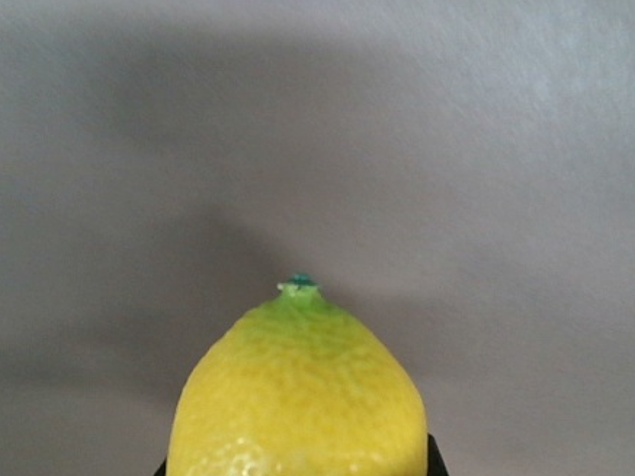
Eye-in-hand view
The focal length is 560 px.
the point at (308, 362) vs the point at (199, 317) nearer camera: The point at (308, 362).
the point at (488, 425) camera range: 221mm.
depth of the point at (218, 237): 209mm.
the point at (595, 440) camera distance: 219mm.
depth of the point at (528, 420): 219mm.
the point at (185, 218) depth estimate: 208mm.
